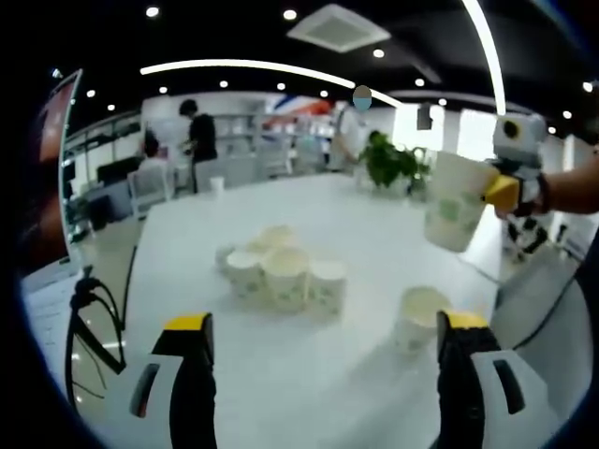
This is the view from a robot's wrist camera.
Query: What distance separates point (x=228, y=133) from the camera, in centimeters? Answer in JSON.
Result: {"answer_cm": 410.5}
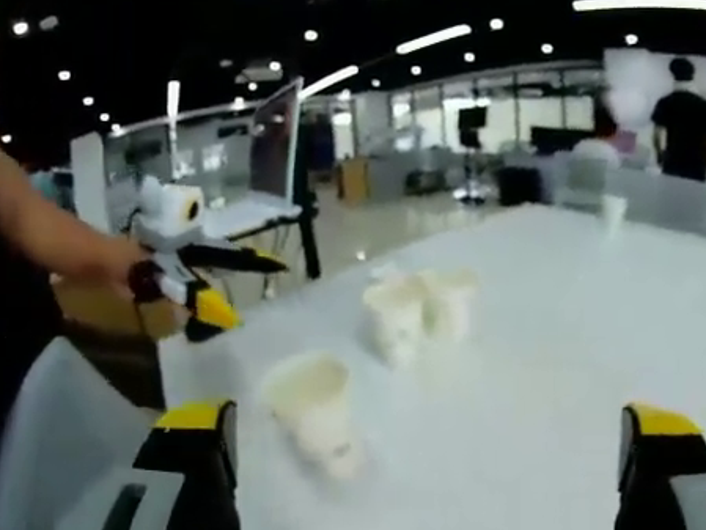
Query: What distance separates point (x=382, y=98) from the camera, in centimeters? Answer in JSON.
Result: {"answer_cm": 546.5}
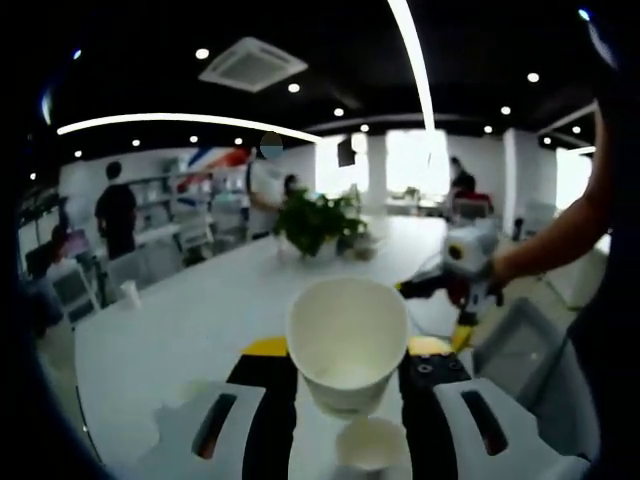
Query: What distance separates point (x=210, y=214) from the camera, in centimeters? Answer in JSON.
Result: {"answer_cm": 256.0}
